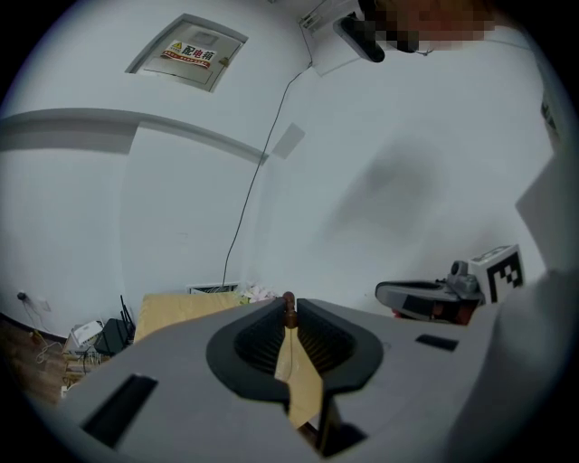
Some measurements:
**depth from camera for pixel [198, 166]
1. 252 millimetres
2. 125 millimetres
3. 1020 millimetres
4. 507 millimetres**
4

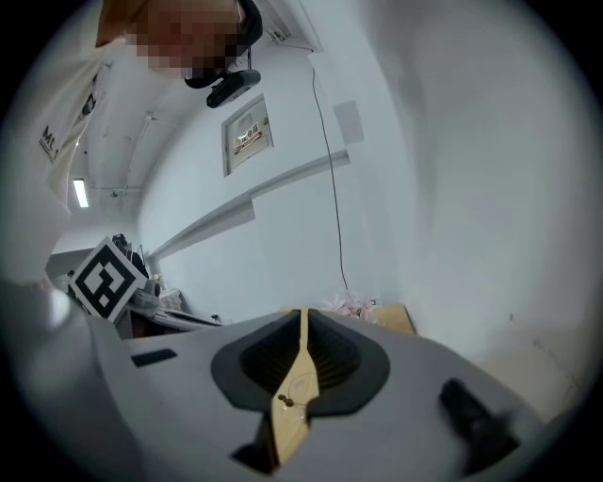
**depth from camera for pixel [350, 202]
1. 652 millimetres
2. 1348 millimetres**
1

